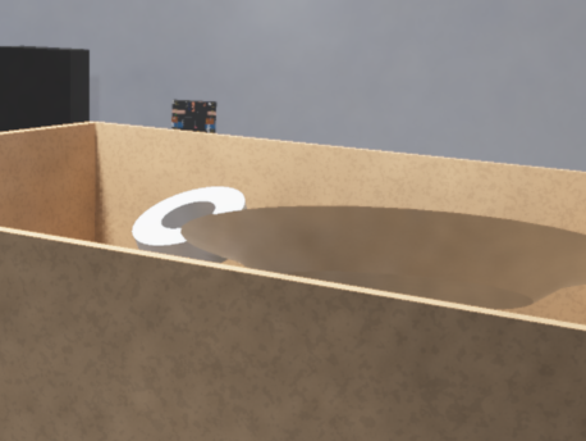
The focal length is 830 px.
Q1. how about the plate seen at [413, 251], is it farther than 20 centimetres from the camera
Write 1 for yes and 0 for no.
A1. 1

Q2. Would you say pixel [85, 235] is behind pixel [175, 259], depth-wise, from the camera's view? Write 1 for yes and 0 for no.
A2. 1

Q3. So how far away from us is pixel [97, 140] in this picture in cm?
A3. 57.6 centimetres.

